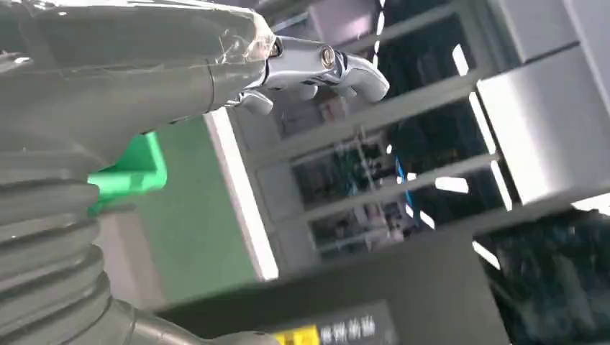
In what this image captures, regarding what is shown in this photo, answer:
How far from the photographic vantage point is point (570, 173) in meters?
1.905

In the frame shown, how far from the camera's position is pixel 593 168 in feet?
6.110
